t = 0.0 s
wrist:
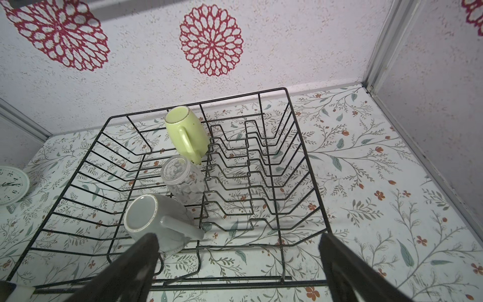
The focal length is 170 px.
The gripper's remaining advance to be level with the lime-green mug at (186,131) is 276 mm.
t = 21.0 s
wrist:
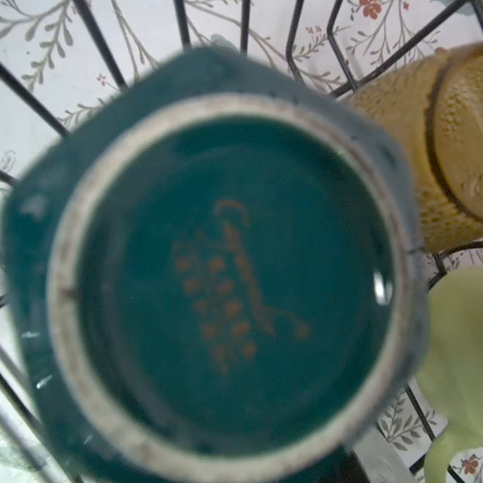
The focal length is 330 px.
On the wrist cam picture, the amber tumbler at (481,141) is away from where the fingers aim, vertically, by 72 mm up.
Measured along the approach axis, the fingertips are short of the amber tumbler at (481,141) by 38 mm.
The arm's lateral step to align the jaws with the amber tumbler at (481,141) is 60 mm right.
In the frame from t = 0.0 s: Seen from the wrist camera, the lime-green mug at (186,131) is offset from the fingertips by 116 mm left.
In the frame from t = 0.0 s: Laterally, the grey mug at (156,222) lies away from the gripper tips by 121 mm left.
